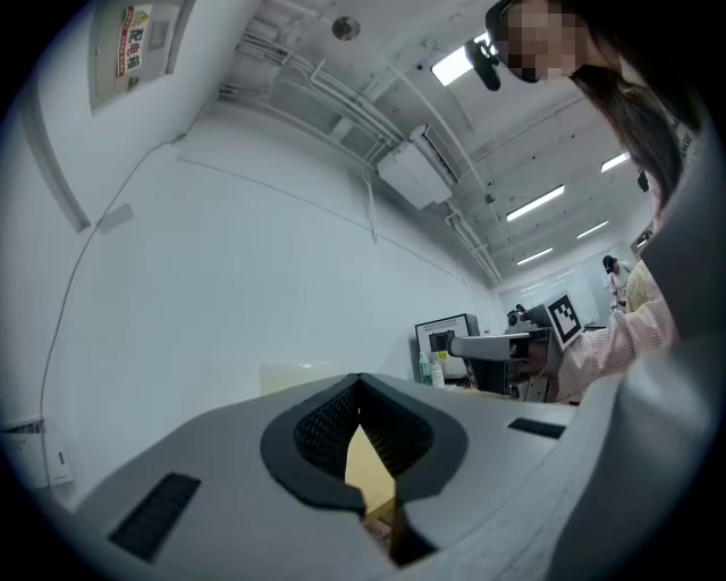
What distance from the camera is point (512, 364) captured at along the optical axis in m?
0.187

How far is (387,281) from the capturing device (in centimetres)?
146.5

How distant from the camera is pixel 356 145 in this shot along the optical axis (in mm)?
1610

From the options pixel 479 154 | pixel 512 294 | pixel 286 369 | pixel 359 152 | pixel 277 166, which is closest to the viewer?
pixel 286 369

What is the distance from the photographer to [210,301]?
0.587 metres

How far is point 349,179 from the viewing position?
1.661 meters

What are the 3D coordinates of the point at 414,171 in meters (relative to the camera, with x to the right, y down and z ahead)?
(0.605, -1.380, 1.738)

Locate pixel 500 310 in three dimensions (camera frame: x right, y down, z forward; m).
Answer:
(5.626, 0.874, 5.865)

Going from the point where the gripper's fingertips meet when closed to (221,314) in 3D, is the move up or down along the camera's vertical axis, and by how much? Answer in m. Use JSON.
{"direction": "down", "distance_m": 0.057}

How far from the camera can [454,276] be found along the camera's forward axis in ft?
9.681

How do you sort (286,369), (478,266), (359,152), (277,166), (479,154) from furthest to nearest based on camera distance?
(478,266) > (479,154) > (359,152) > (277,166) > (286,369)

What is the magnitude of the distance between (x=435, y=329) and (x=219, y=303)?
1.319 metres

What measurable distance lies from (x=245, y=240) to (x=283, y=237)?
219mm

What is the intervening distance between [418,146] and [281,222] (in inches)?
65.35

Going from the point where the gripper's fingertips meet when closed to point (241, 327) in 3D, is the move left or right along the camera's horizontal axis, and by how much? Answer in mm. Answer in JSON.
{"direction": "left", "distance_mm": 539}

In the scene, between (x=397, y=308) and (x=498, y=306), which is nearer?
(x=397, y=308)

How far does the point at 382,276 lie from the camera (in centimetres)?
145.1

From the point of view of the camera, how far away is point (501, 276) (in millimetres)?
5800

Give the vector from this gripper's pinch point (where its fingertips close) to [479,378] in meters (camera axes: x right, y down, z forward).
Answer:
(0.175, 0.088, 0.111)

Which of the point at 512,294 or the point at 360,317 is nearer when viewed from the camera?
the point at 360,317

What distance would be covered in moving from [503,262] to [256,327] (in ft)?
23.527

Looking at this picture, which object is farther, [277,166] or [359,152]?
[359,152]

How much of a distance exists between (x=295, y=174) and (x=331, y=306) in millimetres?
1089

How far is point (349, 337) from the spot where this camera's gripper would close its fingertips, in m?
0.943

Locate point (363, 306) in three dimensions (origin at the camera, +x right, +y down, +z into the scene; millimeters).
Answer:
(3, 125, 1180)

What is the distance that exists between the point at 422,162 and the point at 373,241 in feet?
3.792

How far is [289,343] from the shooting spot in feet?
2.516
